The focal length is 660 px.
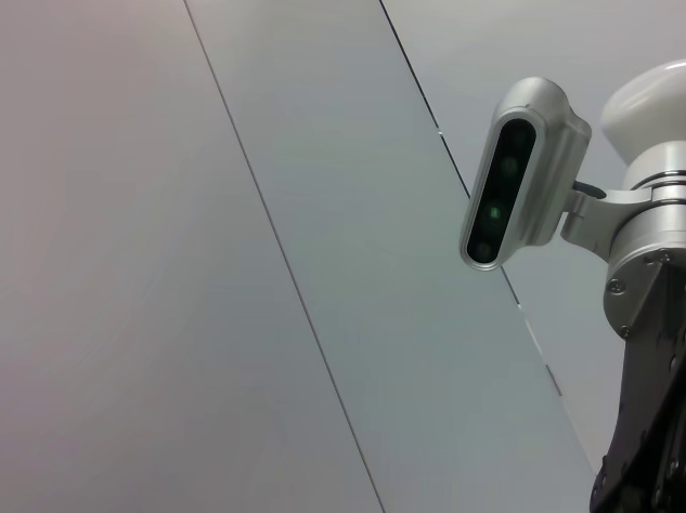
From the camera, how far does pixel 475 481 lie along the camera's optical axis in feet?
2.28

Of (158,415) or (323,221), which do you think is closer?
(158,415)

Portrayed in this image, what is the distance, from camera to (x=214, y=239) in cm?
56.6

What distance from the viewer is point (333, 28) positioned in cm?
83.0

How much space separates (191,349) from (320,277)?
171mm

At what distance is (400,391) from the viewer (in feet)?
2.18

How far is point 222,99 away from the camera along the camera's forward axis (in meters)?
0.64

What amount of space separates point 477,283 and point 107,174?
1.628 feet

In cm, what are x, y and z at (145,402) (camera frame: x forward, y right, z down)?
(46.8, -14.0, 10.3)

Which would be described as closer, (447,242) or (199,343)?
(199,343)

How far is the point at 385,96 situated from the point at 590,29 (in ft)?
0.84

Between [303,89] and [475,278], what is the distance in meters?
0.32

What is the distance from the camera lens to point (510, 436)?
77.3 centimetres

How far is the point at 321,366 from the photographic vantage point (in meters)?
0.60

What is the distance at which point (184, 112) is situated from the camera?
598 millimetres

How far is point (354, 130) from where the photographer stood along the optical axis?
30.68 inches

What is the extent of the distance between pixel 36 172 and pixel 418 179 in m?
0.48

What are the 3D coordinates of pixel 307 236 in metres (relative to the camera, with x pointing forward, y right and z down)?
(0.651, -0.035, -0.020)

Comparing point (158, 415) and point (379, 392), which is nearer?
point (158, 415)

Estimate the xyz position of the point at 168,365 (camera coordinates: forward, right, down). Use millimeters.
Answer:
(491, -130, 81)

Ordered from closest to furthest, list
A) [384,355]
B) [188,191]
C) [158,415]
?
[158,415]
[188,191]
[384,355]

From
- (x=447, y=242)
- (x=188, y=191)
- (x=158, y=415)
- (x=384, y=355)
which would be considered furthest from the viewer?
(x=447, y=242)

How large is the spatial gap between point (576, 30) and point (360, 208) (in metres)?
0.36
